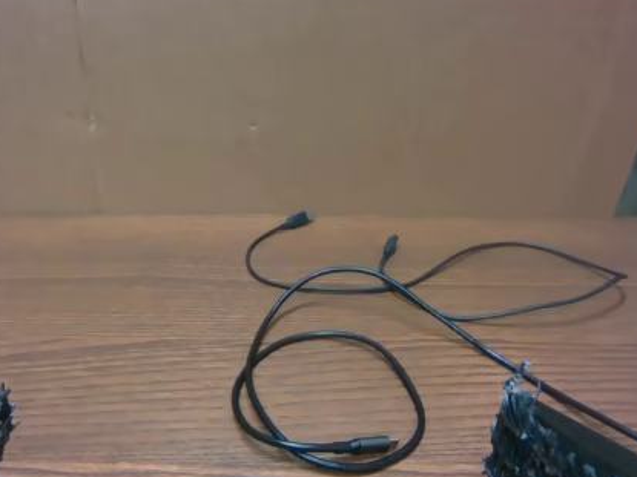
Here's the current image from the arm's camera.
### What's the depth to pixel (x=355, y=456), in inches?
12.2 inches

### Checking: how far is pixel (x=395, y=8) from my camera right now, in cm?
54.8 centimeters

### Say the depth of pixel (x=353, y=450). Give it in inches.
12.1 inches

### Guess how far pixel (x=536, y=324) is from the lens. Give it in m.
0.455 meters

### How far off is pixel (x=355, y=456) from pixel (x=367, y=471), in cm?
1.2 centimeters

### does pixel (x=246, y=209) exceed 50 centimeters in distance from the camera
yes

